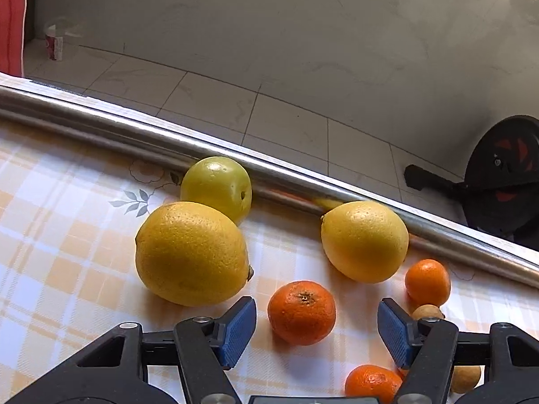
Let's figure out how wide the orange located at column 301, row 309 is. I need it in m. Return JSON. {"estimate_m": 0.039}
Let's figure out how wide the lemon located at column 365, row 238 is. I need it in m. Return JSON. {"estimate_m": 0.059}
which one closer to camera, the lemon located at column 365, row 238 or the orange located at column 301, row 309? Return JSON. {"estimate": "orange"}
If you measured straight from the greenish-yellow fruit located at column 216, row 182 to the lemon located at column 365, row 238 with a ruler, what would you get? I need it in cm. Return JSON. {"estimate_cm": 9.9}
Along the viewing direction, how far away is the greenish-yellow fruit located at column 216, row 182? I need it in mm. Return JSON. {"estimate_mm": 191}
